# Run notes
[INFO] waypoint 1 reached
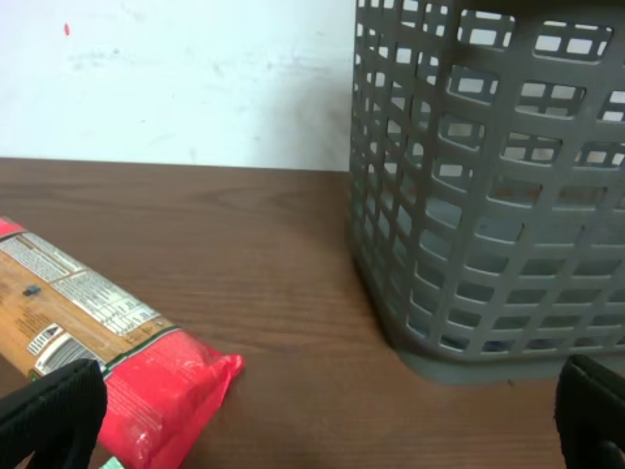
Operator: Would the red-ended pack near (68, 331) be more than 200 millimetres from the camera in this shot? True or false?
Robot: True
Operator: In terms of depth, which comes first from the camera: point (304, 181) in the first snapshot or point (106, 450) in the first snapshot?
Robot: Point (106, 450) in the first snapshot
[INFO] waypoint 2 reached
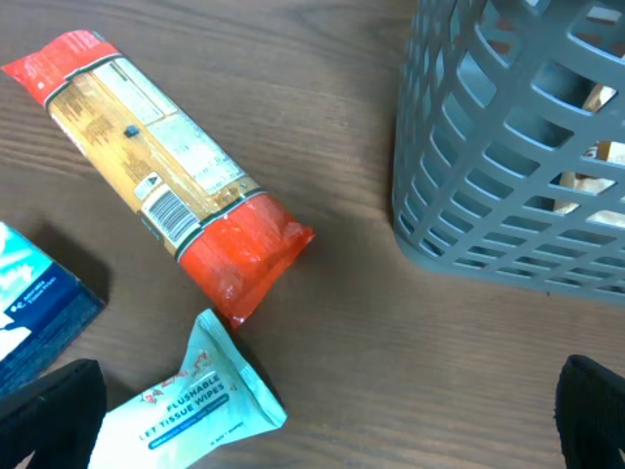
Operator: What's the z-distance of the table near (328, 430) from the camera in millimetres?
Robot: About 284 millimetres
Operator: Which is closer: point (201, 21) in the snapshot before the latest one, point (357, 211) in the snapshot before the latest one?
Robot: Point (357, 211) in the snapshot before the latest one
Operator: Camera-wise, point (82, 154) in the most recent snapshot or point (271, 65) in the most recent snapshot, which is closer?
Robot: Point (82, 154) in the most recent snapshot
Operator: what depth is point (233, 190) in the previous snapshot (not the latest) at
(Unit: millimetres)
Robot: About 553 millimetres
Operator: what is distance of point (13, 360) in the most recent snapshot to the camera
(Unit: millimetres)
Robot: About 239 millimetres
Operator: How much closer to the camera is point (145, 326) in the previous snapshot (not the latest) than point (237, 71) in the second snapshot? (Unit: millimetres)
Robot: 131 millimetres
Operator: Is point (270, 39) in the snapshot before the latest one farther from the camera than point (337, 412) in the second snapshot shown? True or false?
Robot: True
